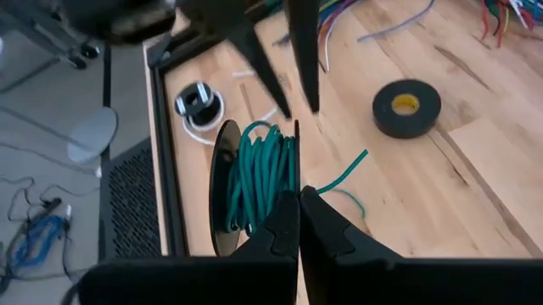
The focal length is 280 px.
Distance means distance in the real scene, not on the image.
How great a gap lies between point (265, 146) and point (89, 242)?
1.65 meters

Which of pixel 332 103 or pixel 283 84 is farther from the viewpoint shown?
pixel 283 84

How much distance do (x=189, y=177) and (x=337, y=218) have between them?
374 millimetres

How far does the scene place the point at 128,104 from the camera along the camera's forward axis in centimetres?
175.9

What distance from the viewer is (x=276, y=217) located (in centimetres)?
7.9

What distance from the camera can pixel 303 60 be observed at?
0.466 ft

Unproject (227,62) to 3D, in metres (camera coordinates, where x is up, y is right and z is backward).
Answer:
(0.169, -0.084, -0.500)

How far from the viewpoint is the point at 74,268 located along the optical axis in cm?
136.0

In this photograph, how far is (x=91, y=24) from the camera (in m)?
0.13

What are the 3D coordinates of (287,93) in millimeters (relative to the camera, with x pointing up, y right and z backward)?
(95, 21, -426)

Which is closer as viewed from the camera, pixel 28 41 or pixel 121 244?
pixel 121 244

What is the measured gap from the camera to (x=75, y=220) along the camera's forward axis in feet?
4.90

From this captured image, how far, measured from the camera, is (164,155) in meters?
0.44

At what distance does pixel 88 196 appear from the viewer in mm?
1538

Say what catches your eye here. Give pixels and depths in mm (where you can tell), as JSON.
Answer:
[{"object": "thin white cord", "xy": [204, 128]}, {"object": "thin teal-green flexible cord", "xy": [259, 183]}, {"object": "yellowish core", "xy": [407, 108], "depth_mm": 335}]

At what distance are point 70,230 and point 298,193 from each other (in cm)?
180.6

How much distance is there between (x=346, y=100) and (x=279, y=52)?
157mm

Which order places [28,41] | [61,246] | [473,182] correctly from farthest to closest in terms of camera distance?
[28,41], [61,246], [473,182]
